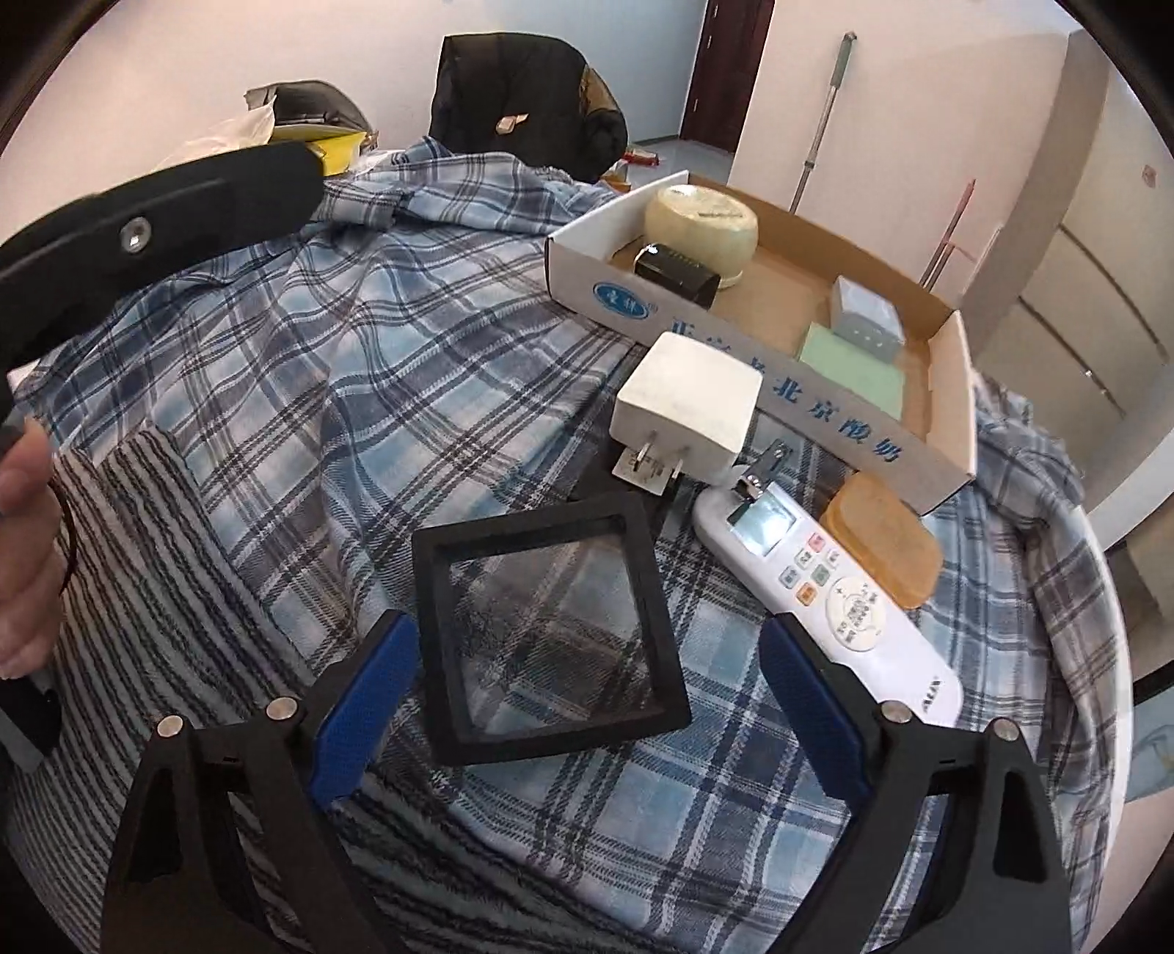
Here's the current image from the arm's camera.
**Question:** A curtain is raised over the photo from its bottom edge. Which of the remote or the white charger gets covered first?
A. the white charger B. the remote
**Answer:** B

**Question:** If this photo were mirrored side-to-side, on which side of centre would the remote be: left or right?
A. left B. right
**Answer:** A

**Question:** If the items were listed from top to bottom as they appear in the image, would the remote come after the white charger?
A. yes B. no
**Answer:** A

